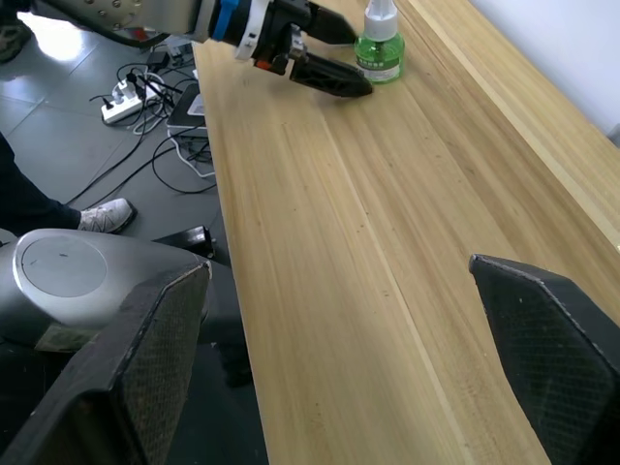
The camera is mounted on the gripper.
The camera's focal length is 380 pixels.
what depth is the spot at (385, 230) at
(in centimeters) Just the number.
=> 25.2
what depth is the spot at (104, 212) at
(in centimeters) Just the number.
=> 101.2
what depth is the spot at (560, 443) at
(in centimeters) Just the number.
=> 6.7
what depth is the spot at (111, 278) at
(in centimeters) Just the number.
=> 29.4
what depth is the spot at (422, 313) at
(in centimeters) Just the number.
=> 21.9
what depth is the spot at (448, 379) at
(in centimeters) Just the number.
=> 20.0
